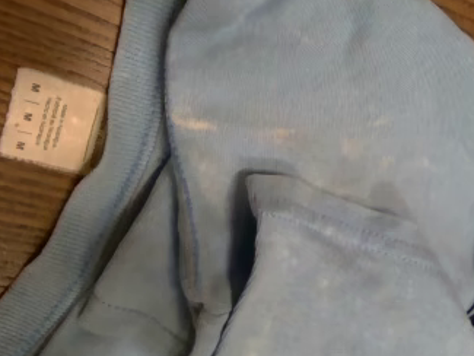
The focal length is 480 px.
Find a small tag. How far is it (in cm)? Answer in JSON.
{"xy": [54, 110], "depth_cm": 14.0}
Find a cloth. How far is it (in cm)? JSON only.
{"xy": [311, 80], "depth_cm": 16.0}
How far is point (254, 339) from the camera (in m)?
0.161
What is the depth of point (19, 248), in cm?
14.8
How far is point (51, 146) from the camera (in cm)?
14.3
